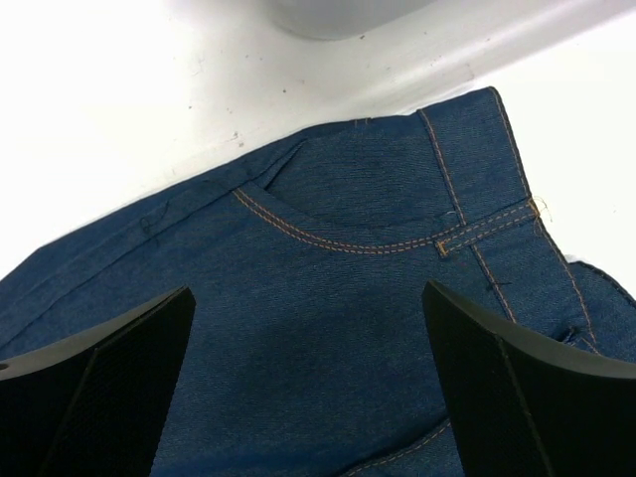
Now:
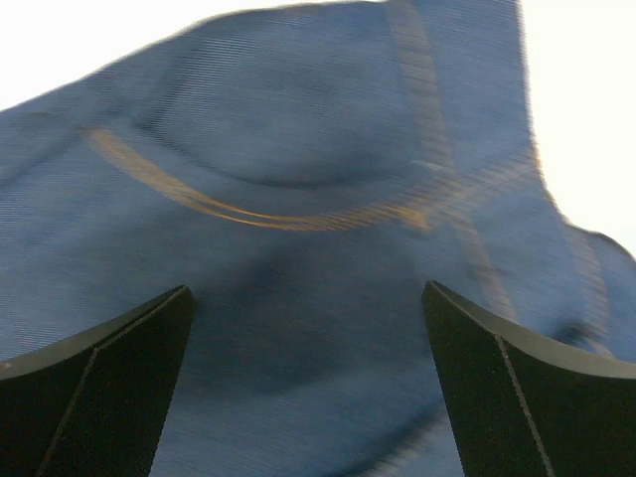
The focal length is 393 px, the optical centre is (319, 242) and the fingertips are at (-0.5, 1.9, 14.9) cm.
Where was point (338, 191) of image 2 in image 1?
[386, 228]
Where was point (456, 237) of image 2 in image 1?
[468, 259]
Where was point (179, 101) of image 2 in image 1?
[288, 173]
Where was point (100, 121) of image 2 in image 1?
[240, 185]
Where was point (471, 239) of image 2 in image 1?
[479, 261]
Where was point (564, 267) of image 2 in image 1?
[555, 282]
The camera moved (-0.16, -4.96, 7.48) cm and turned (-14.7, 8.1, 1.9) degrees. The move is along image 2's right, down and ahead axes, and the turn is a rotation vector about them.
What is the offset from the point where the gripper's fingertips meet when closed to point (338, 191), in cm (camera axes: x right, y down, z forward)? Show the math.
In image 1: (386, 228)
Lens distortion: small
Corrected for the turn = (386, 228) rotated by (14.7, -8.1, -1.9) degrees = (329, 123)
Parallax in y = 123 − 191 = -68 px
Pixels from centre = 123 − 242 = -119 px
Depth = (focal length × move down − pixels from centre × move ahead) ÷ parallax = (393 × (-4.96) − (-119) × 7.48) ÷ (-68) = (-1949.28 − (-890.12)) ÷ (-68) = -1059.16 ÷ (-68) = 15.6 cm
Right of the camera = (x − centre x) × depth ÷ focal length = (338 − 319) × 15.6 ÷ 393 = 0.8 cm
Down from the camera = (y − centre y) × depth ÷ focal length = (191 − 242) × 15.6 ÷ 393 = -2.0 cm
Offset = (right, down, depth) − fingertips = (0.8, -2.0, 15.6) − (-0.5, 1.9, 14.9) = (1.3, -3.9, 0.7) cm
Would closing now pinch that exact spot? no
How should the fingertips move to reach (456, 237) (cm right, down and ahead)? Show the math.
In image 1: (468, 259)
Lens distortion: small
Corrected for the turn = (468, 259) rotated by (14.7, -8.1, -1.9) degrees = (409, 154)
Parallax in y = 154 − 237 = -83 px
Pixels from centre = 154 − 242 = -88 px
Depth = (focal length × move down − pixels from centre × move ahead) ÷ parallax = (393 × (-4.96) − (-88) × 7.48) ÷ (-83) = (-1949.28 − (-658.24)) ÷ (-83) = -1291.04 ÷ (-83) = 15.6 cm
Right of the camera = (x − centre x) × depth ÷ focal length = (456 − 319) × 15.6 ÷ 393 = 5.4 cm
Down from the camera = (y − centre y) × depth ÷ focal length = (237 − 242) × 15.6 ÷ 393 = -0.2 cm
Offset = (right, down, depth) − fingertips = (5.4, -0.2, 15.6) − (-0.5, 1.9, 14.9) = (5.9, -2.1, 0.7) cm
Would closing now pinch that exact spot? no
